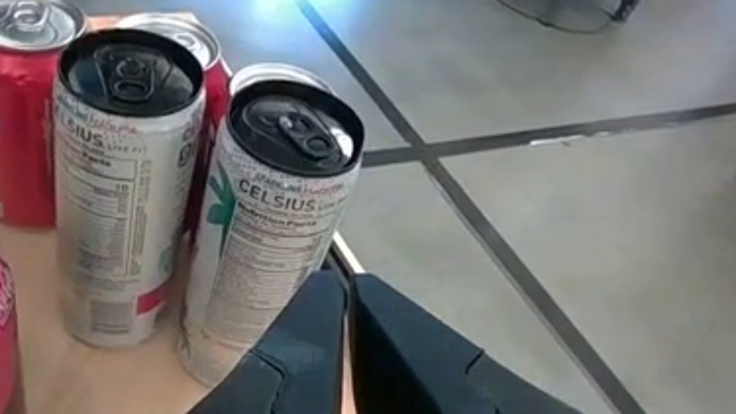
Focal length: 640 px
Input: how far away is the surface at (405, 136) from the surface at (683, 4)
Options: 1.42 m | 2.54 m
Output: 2.54 m
Input: Is the surface at (660, 81) or is the surface at (491, 89) the farther one from the camera?
Options: the surface at (660, 81) | the surface at (491, 89)
Output: the surface at (660, 81)
Input: Measure how far the surface at (660, 81) and the surface at (450, 24) are from each other.
Options: 1.01 m | 1.60 m
Output: 1.01 m
